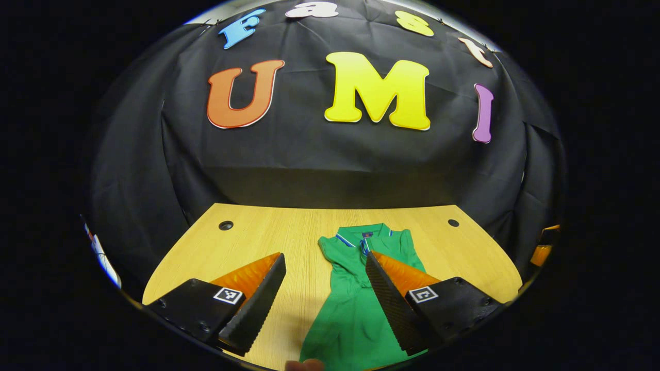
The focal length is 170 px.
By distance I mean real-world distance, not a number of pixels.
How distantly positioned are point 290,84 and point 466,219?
85.7 cm

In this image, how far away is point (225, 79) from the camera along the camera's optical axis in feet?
1.227

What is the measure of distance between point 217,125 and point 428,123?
27.98 inches

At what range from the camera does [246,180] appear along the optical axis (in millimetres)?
511

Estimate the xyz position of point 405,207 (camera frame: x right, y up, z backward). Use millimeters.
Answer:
(301, -93, -595)

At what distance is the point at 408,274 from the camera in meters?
0.094

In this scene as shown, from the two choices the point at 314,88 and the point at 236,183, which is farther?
the point at 236,183

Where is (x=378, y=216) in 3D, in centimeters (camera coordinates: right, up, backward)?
(17.3, -11.5, -54.7)

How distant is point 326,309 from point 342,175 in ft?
1.375

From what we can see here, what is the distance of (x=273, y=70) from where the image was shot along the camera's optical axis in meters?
0.375

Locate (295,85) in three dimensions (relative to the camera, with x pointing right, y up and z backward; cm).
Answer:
(-10.0, 34.3, -39.8)

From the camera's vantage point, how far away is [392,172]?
1.698 feet

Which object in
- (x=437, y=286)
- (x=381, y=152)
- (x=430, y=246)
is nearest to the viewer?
(x=437, y=286)

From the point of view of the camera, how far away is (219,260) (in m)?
0.307

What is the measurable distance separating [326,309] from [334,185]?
1.331ft

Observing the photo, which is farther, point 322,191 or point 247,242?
point 322,191

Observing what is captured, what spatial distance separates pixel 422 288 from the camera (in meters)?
0.066

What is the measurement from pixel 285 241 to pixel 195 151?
49.9cm

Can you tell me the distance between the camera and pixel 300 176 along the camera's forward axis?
51.3 centimetres

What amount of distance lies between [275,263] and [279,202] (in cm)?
46.4

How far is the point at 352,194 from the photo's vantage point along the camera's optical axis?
0.553 meters

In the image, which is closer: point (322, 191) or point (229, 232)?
point (229, 232)

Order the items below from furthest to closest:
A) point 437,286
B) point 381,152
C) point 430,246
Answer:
point 381,152, point 430,246, point 437,286
